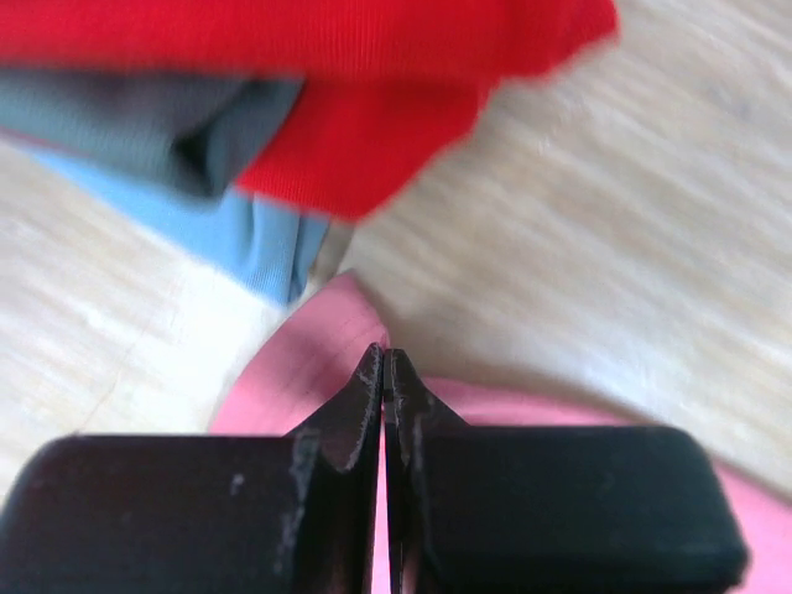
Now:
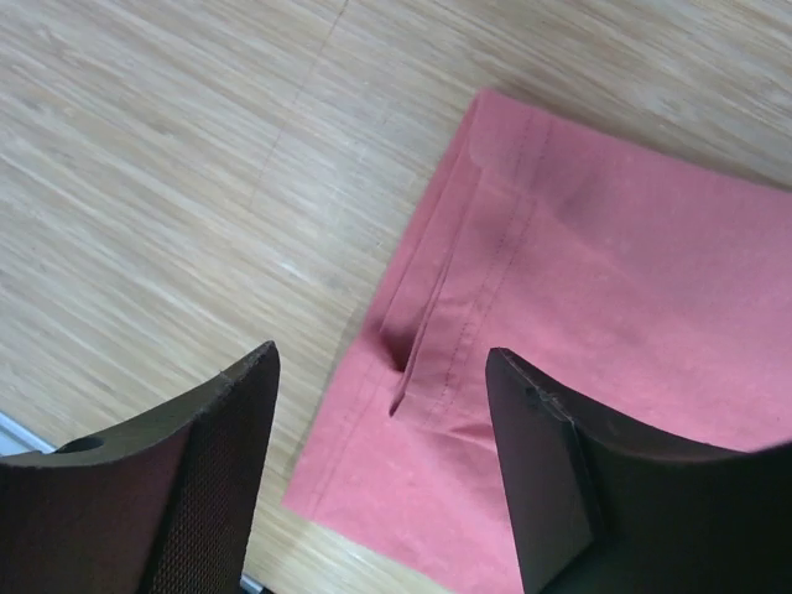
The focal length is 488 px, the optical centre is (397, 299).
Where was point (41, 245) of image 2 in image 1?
out of view
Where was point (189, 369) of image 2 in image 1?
out of view
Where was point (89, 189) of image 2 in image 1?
out of view
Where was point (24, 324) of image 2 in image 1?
out of view
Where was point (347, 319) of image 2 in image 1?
out of view
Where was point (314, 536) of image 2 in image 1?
out of view
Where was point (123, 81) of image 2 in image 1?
out of view
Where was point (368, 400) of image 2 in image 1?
out of view
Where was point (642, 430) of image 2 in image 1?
on the gripper
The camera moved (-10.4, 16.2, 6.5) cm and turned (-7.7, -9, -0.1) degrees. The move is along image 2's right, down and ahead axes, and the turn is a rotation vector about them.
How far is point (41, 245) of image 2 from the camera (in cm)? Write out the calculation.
Same point in image 1: out of view, so can't triangulate
Estimated depth: about 25.8 cm
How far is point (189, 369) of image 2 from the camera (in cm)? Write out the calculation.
Same point in image 1: out of view, so can't triangulate
Estimated depth: about 25.8 cm
